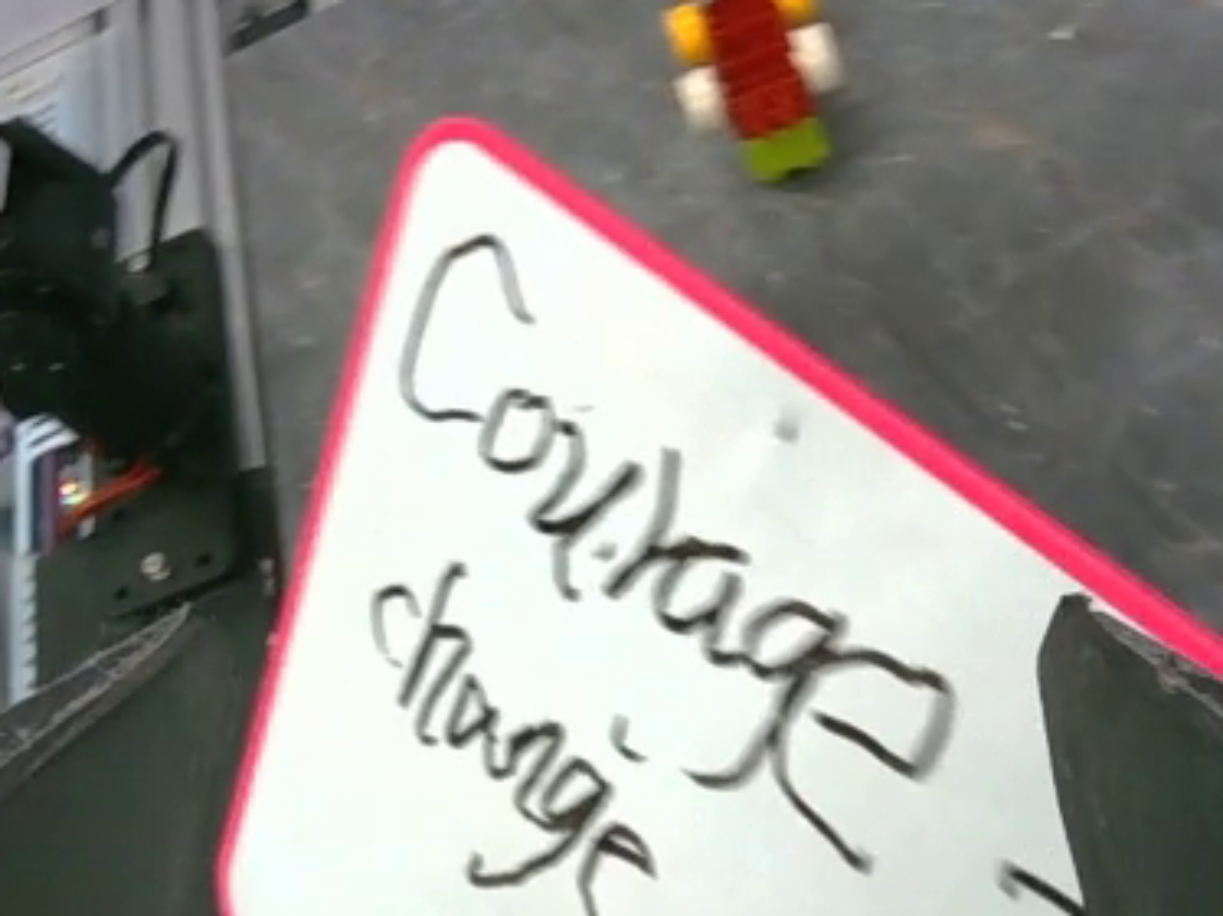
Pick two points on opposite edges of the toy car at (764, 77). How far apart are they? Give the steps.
Actual span ≈ 6.4 cm
Edge pixels: (681, 107), (835, 53)
Span in the image = √((835 - 681)² + (107 - 53)²) = 163 px
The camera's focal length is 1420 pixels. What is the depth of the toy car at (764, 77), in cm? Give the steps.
Distance from the camera = focal length · actual span / span in the image = 1420 · 6.4 / 163 = 55.8 cm
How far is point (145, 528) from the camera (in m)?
0.606
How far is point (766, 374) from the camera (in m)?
0.294
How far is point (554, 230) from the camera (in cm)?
33.4
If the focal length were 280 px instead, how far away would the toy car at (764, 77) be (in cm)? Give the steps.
Distance from the camera = focal length · actual span / span in the image = 280 · 6.4 / 163 = 11.0 cm
